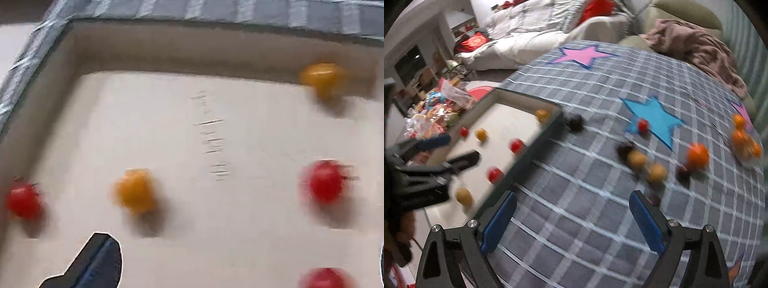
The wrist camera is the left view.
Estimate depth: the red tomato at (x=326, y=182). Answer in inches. Roughly 7.1 in from the viewpoint.
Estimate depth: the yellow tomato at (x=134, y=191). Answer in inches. Roughly 6.9 in from the viewpoint.
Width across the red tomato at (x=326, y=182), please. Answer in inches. About 0.8 in across.
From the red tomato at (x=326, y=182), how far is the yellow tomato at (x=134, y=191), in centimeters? Looks like 9.0 cm.
